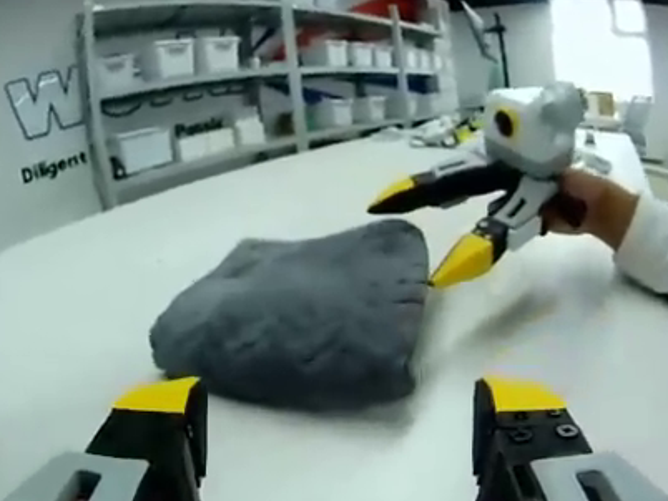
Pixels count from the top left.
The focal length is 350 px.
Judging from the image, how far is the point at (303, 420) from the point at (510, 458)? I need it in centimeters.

About 16.1 centimeters.

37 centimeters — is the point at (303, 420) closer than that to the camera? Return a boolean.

True

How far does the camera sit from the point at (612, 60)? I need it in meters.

About 3.435 meters.

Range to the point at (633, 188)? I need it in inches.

About 20.4 inches.

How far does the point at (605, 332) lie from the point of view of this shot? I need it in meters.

About 0.218 meters.

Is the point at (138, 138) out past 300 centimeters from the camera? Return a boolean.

False

